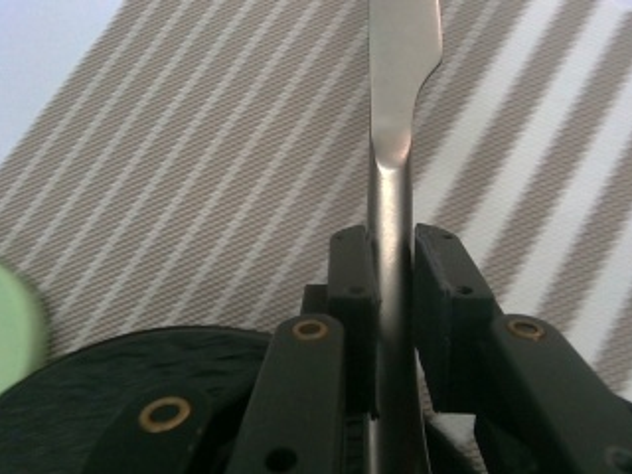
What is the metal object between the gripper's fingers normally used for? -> Cutting or spreading food
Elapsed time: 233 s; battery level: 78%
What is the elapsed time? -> The elapsed time is 233 s.
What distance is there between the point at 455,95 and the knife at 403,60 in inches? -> 2.0 inches.
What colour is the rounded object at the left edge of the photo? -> It is light green.
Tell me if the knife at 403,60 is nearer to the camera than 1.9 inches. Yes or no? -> No.
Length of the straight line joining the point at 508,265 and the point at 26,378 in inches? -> 6.2 inches.
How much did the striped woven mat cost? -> I can't tell the mat's price from the photo.
